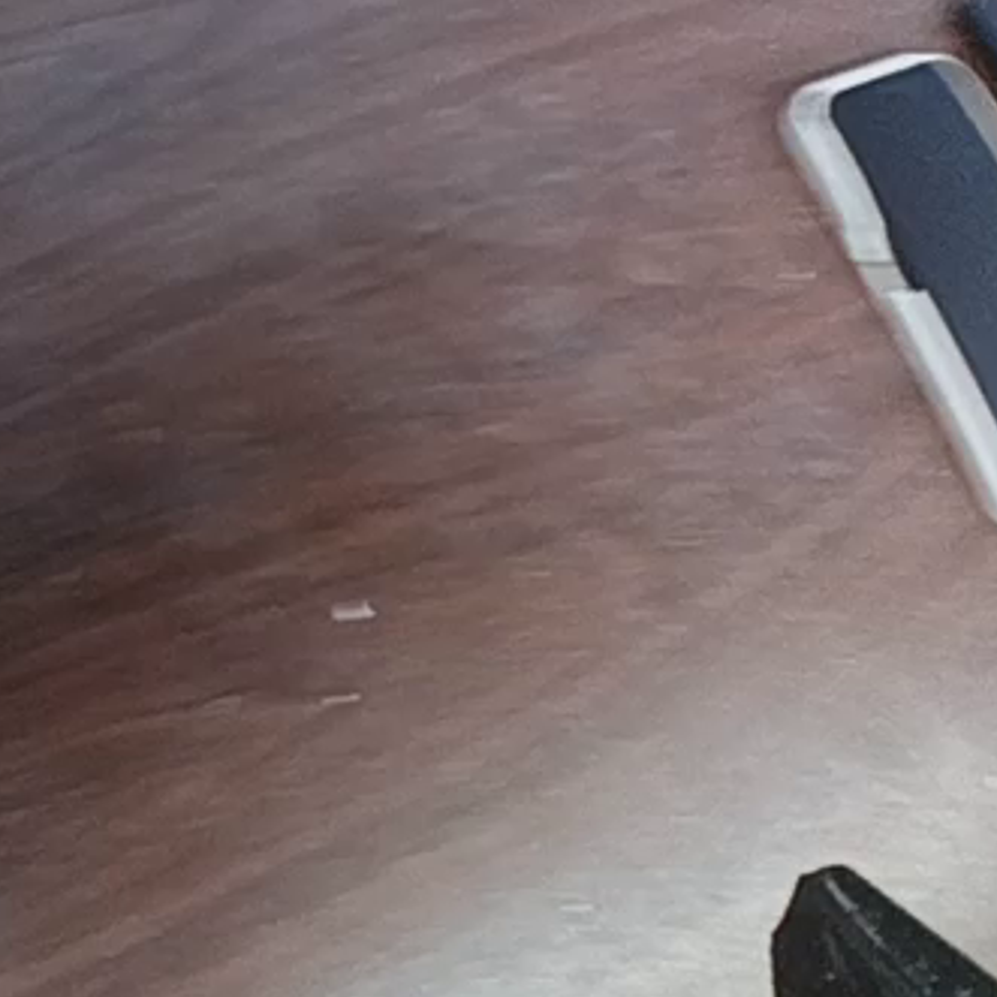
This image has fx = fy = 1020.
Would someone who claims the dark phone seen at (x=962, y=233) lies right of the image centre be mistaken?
no

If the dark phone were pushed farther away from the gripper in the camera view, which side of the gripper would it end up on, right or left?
right

